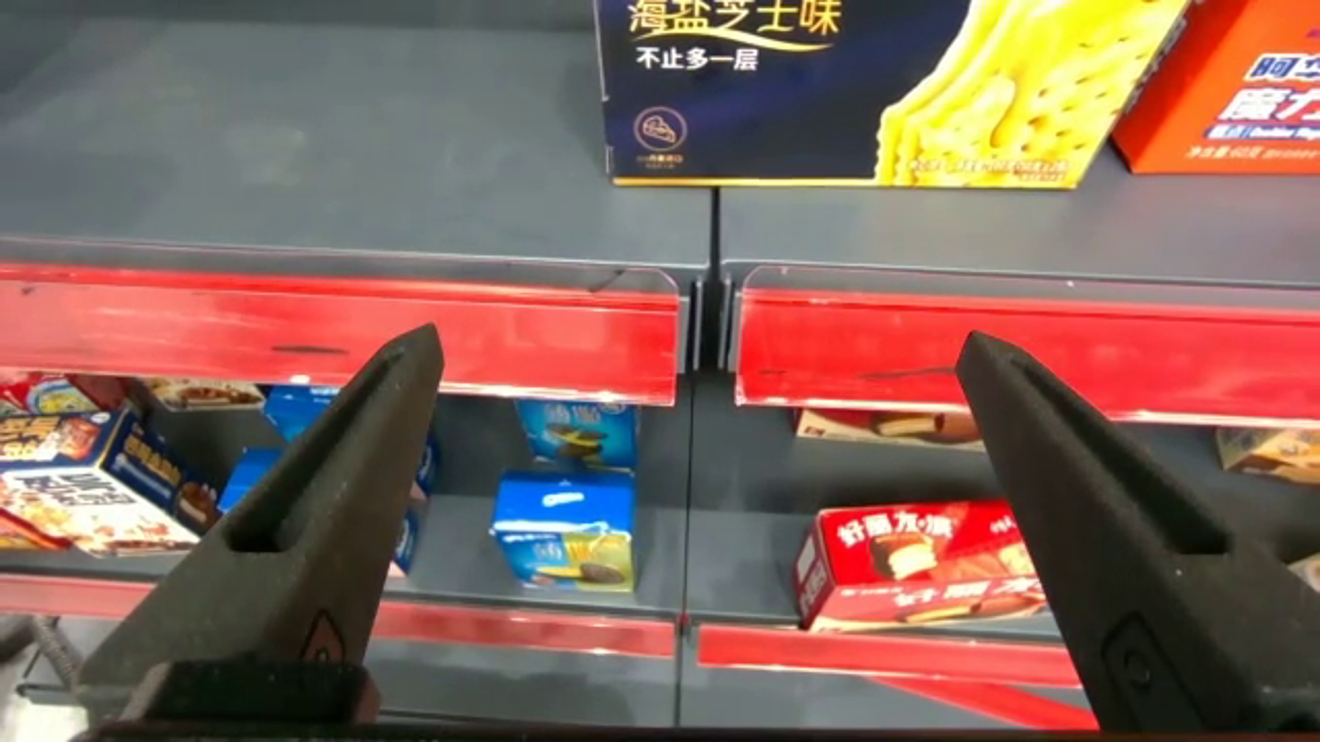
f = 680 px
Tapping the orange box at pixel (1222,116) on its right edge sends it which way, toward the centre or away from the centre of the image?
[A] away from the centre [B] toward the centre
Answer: [B] toward the centre
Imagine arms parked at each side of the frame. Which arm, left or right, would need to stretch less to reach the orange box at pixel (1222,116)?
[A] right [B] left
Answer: [A] right
